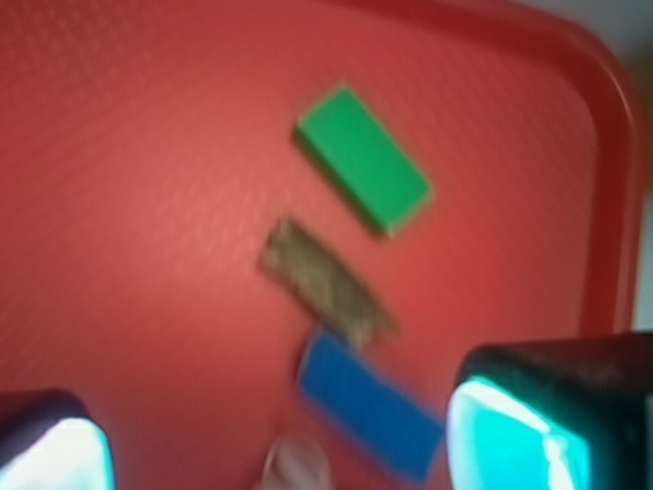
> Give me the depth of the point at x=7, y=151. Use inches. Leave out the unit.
6.8
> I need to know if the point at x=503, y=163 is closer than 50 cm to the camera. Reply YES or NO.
YES
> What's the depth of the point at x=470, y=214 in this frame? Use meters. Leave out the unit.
0.214
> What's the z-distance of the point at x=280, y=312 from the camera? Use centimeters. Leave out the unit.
19.2
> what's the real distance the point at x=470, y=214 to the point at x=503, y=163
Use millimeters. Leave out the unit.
30
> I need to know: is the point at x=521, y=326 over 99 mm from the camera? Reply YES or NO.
YES
